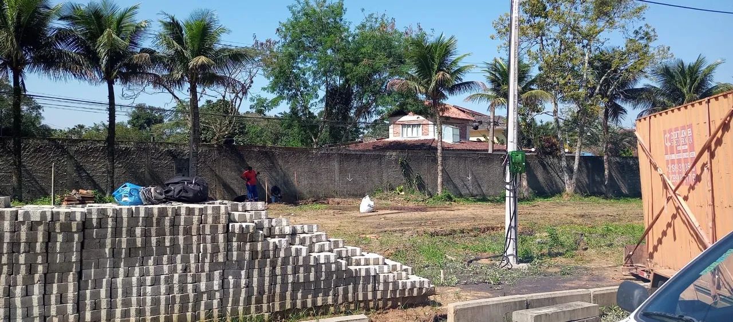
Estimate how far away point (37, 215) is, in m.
5.879
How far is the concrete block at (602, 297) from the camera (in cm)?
791.8
